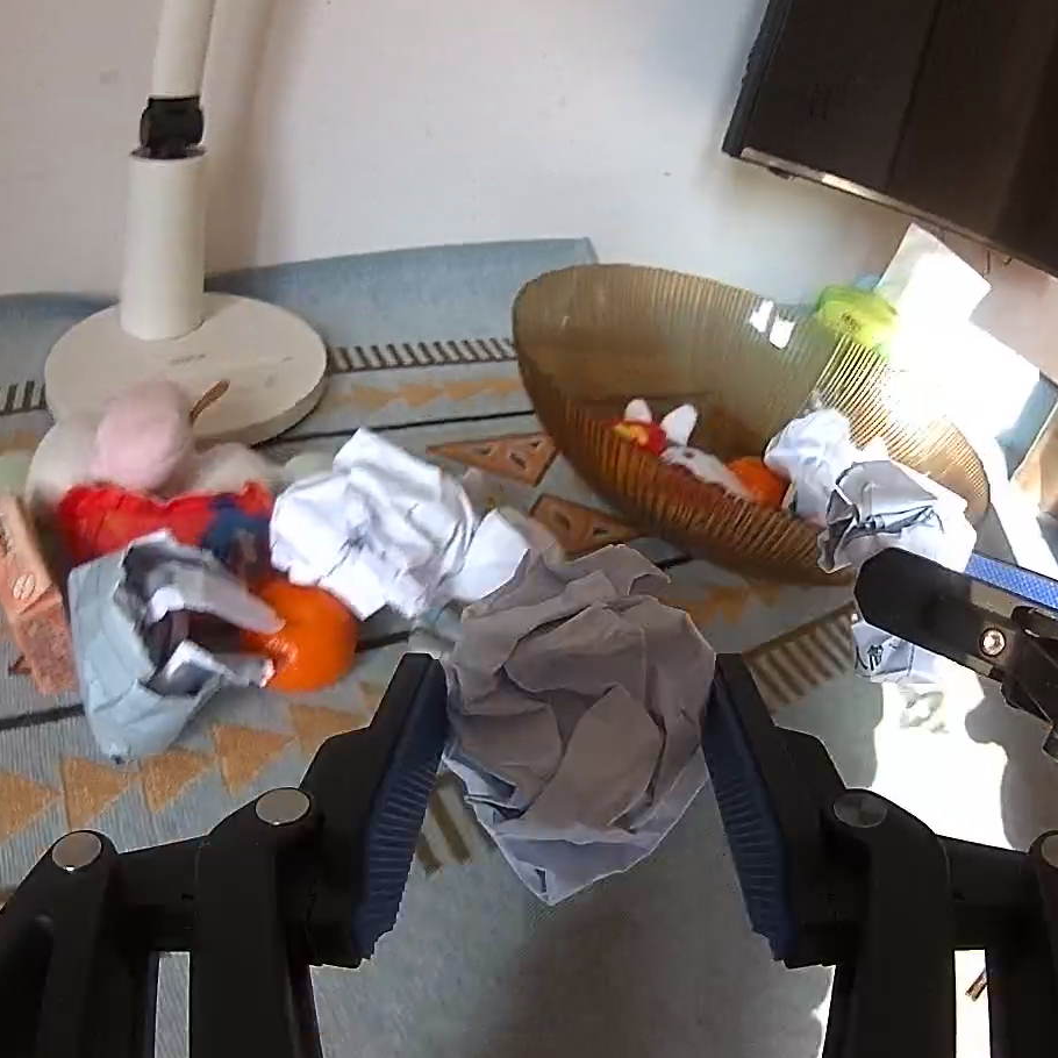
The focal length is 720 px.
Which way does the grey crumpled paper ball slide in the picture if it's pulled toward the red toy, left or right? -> Left
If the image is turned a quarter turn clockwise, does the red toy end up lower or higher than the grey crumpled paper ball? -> Higher
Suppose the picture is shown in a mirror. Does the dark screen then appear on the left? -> Yes
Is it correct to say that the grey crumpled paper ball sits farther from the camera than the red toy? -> No
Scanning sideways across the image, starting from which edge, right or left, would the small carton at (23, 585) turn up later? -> Right
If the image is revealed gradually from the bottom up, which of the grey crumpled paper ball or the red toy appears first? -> The grey crumpled paper ball
